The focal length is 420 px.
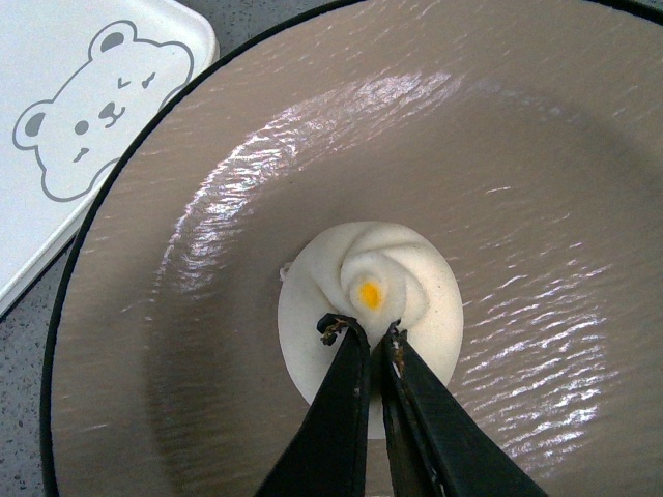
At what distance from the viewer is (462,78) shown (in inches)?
5.54

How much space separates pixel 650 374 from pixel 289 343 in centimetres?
9.5

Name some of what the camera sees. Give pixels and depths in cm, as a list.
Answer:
- bun (414, 281): 10.5 cm
- plate (208, 312): 14.9 cm

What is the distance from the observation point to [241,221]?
15.7cm

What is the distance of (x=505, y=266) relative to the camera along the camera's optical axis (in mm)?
129

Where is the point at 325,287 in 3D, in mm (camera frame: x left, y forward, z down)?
(1, 104, 8)

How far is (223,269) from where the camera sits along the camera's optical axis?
0.506 ft

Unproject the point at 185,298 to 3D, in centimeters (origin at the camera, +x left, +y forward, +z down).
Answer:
(5.2, 14.9, 1.6)

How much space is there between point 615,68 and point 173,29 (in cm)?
23.5

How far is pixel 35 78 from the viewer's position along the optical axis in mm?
271

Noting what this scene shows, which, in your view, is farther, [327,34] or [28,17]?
[28,17]

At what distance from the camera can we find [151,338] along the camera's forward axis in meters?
0.141

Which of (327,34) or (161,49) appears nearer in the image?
(327,34)

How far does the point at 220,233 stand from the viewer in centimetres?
15.6

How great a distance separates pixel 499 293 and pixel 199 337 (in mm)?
102

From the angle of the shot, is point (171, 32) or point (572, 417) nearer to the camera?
point (572, 417)

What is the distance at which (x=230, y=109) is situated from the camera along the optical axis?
0.508 ft

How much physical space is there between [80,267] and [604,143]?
0.173m
